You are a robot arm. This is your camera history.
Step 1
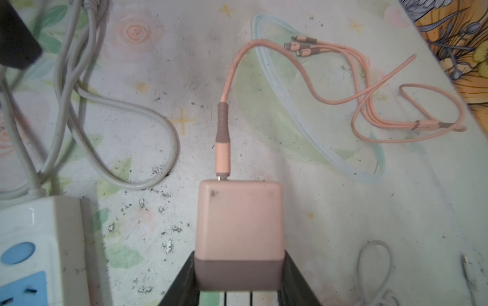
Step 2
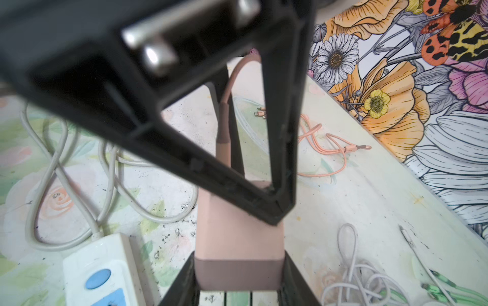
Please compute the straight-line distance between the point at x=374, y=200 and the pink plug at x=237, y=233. 35.2 cm
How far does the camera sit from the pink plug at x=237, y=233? Roughly 7.5 cm.
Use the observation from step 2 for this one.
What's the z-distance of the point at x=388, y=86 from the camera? 41.0 cm, roughly.
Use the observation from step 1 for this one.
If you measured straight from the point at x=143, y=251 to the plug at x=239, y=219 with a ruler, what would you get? 13.5 cm
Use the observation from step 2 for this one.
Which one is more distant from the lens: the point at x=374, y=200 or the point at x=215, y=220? It's the point at x=374, y=200.
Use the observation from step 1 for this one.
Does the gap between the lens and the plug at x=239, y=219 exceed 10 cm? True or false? False.
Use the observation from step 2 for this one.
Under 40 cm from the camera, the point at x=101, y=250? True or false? True.
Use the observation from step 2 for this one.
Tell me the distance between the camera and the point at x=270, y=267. Its depth is about 7.5 cm.
